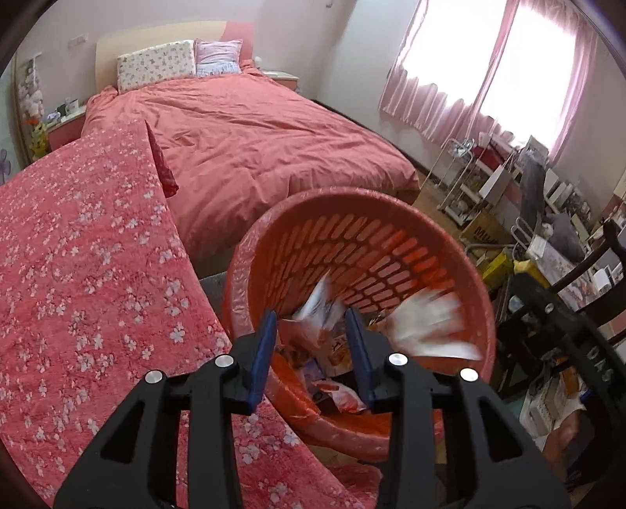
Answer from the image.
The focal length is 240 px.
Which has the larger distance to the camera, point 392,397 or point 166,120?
point 166,120
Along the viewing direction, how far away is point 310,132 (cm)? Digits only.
96.5
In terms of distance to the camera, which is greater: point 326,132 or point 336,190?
point 326,132
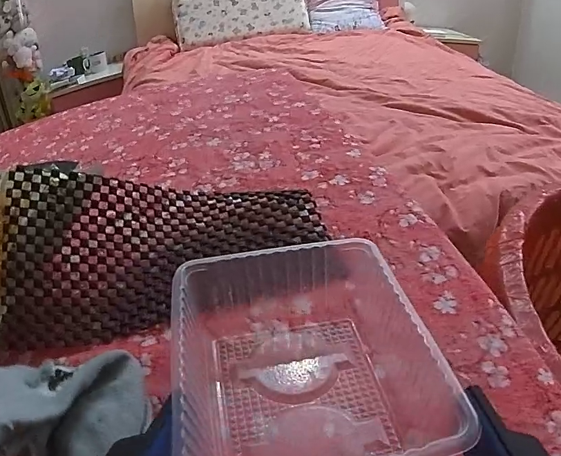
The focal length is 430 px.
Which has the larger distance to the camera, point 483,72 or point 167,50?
point 167,50
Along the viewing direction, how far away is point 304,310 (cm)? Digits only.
15.9
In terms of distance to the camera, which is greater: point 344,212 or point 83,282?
point 344,212
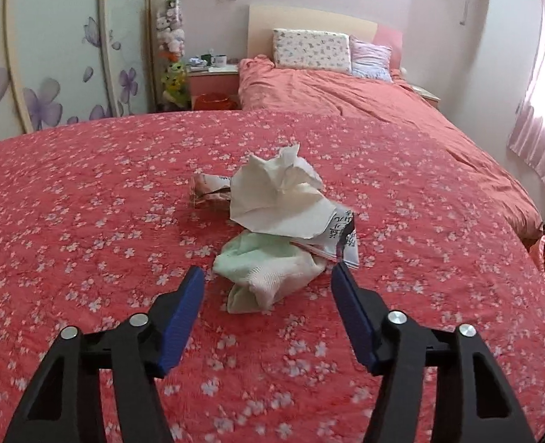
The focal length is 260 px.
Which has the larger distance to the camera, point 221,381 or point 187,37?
point 187,37
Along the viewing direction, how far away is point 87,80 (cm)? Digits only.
97.1
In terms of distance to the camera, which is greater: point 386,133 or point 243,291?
point 386,133
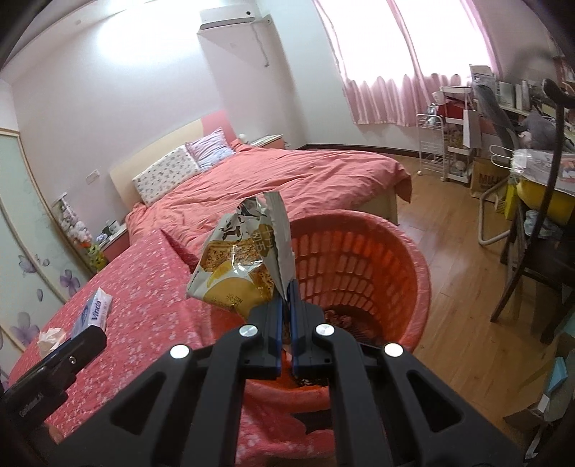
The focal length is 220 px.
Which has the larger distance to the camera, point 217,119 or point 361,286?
point 217,119
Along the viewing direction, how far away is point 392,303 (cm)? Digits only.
29.6
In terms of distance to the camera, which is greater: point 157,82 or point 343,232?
point 157,82
